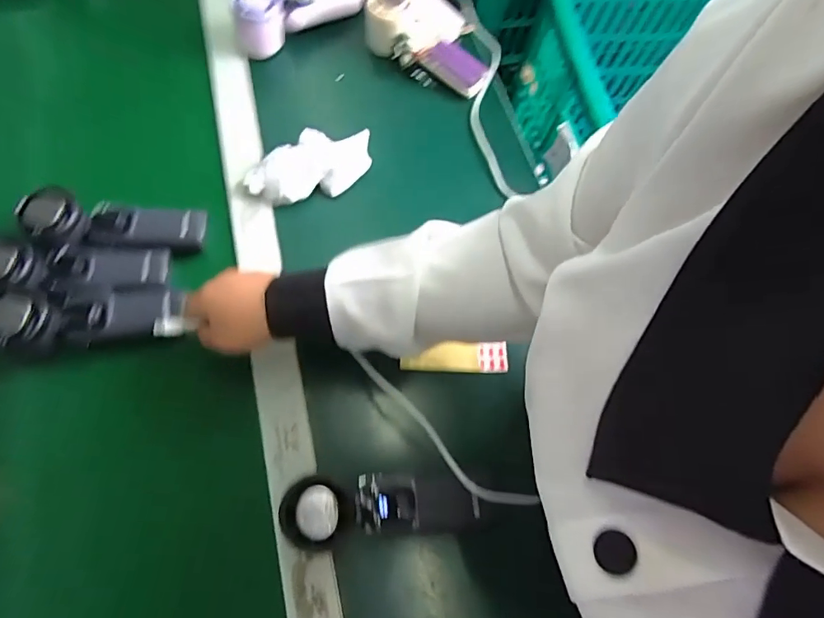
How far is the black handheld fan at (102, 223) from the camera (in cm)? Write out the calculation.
Edge pixels: (15, 208), (204, 239)
Actual span ~ 18.6 cm
Span in the image = sqrt((204 - 15)**2 + (239 - 208)**2) = 192 px
Focal length ~ 470 px
Distance = focal length * actual span / span in the image = 470 * 18.6 / 192 = 45.5 cm
